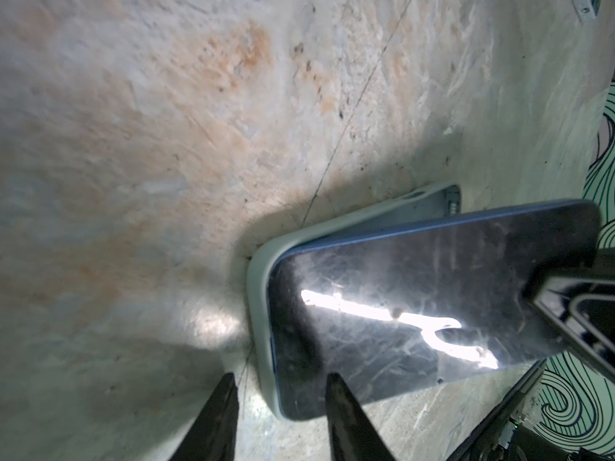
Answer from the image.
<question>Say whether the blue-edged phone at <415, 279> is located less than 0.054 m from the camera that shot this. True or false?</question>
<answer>False.</answer>
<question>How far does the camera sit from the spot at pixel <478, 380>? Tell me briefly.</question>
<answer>Approximately 0.312 m.</answer>
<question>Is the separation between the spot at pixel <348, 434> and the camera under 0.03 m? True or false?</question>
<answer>False.</answer>
